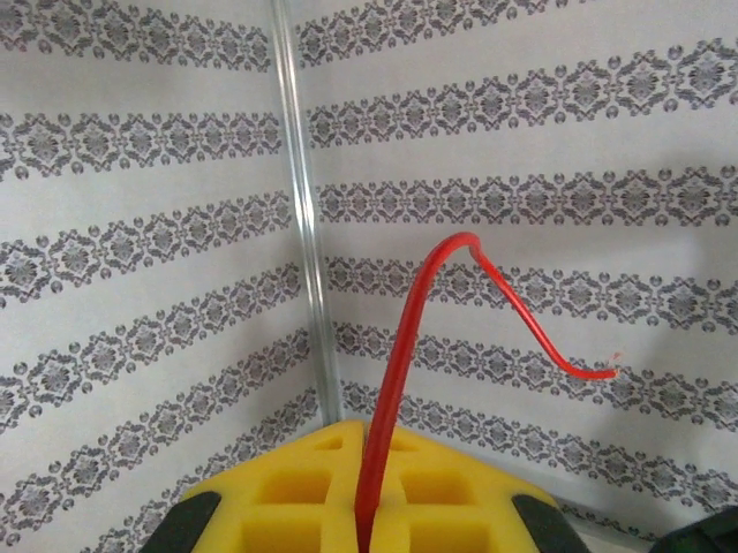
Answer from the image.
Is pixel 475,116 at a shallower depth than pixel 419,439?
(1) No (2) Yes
(1)
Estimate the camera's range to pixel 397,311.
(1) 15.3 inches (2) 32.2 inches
(2)
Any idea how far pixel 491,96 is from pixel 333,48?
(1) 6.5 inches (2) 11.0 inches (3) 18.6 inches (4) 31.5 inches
(2)
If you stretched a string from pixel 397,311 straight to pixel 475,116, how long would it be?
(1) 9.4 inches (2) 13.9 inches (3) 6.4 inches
(2)
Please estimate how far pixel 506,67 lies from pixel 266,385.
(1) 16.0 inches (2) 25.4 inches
(2)
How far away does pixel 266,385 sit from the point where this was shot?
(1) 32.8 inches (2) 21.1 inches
(1)
